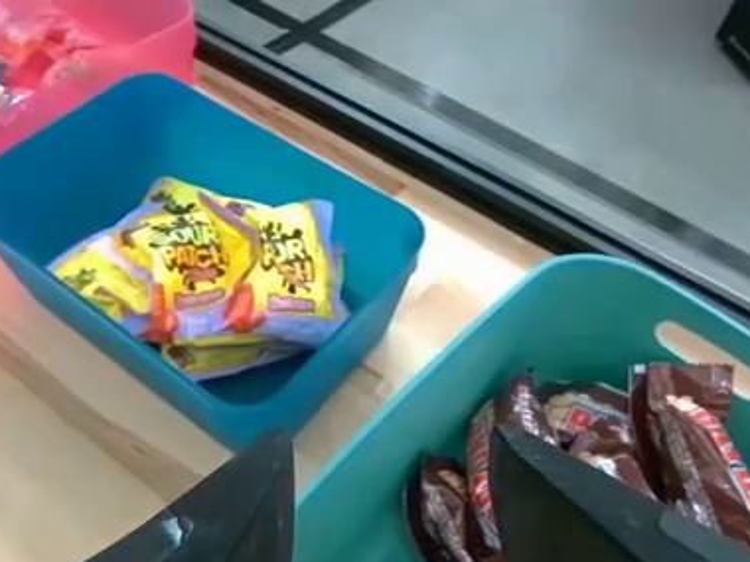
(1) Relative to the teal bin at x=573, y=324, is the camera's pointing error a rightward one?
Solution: no
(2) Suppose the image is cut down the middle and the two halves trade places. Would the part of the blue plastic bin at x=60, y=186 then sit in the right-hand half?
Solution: yes
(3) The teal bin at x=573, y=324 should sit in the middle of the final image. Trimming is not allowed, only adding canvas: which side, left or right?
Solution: right
